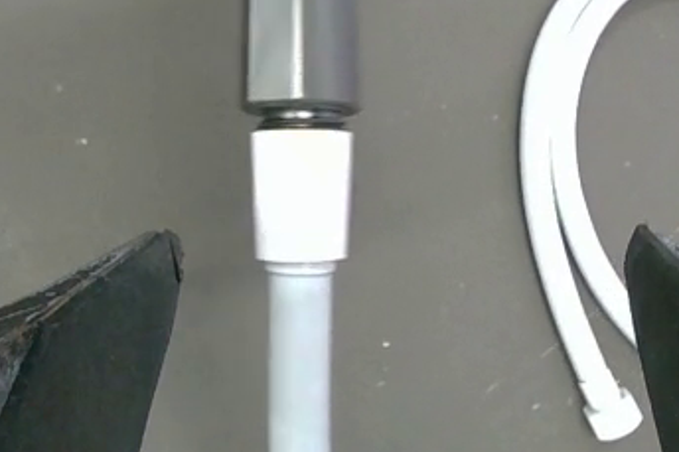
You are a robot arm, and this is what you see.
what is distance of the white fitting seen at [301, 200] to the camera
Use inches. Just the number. 6.4
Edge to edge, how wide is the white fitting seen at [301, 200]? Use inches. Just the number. 0.8
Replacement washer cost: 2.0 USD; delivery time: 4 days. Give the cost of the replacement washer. The replacement washer costs 2.0 USD.
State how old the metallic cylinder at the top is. Can't tell from the photo.
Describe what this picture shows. Two dark gripper fingers frame a gray surface with a white hose connected to a shiny metallic cylinder by a white fitting, and a curved white hose lies to the right.
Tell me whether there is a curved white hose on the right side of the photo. Yes, a curved white hose lies on the right side.
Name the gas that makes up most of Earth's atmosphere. Nitrogen.
